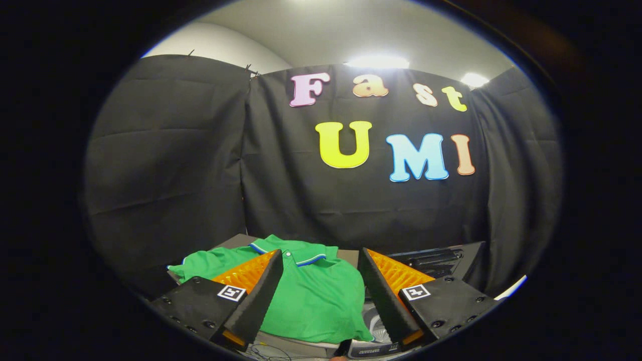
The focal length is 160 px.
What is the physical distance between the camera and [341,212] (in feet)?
3.013

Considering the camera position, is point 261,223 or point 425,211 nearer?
point 425,211

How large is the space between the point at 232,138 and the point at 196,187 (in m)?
0.387

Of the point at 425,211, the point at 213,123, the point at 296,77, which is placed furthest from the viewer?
the point at 296,77

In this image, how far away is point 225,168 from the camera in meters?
0.781

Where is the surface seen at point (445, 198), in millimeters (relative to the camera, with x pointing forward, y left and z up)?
(785, -717, -78)

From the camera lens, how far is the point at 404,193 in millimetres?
843

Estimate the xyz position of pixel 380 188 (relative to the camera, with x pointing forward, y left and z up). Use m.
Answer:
(0.875, -0.310, -0.009)

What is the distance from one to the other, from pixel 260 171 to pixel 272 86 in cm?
68.8

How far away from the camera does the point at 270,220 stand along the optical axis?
944 millimetres

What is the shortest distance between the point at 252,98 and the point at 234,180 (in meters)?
0.635

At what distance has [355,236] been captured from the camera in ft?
2.982

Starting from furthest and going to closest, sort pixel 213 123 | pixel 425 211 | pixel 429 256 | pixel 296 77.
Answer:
1. pixel 296 77
2. pixel 425 211
3. pixel 213 123
4. pixel 429 256

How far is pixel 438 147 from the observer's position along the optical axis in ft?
2.540

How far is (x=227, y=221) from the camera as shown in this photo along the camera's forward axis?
0.797m

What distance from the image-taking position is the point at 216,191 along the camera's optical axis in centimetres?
73.4

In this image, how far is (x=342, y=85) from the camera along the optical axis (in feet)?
2.943

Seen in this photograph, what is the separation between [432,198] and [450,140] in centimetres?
44.7

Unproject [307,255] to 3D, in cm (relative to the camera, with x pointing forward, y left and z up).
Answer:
(31.4, 3.7, -16.2)

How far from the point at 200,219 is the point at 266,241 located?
1.803 feet

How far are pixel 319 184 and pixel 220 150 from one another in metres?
0.606

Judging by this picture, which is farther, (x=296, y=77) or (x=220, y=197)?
(x=296, y=77)

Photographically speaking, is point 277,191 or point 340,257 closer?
point 340,257
